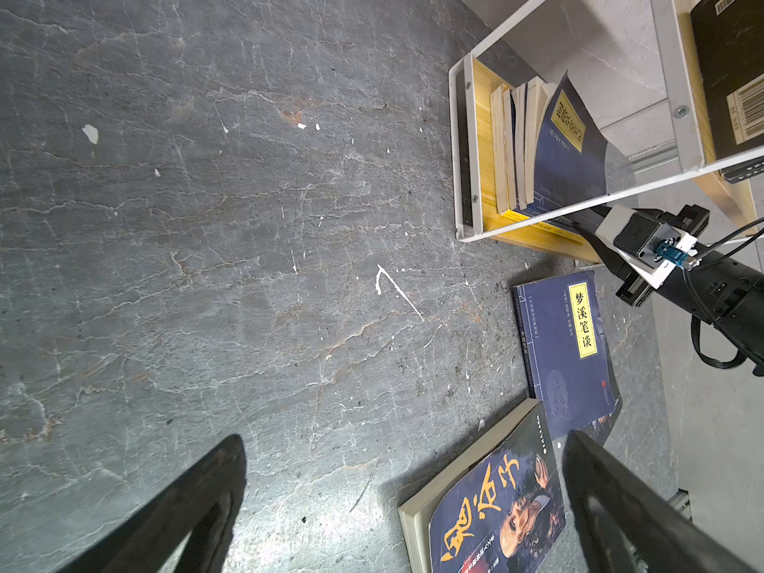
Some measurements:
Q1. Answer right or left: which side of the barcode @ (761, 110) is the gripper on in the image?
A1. left

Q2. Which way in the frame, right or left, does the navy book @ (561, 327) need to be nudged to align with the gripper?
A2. left

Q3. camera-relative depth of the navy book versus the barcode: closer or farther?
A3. farther

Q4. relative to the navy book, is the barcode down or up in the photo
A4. up

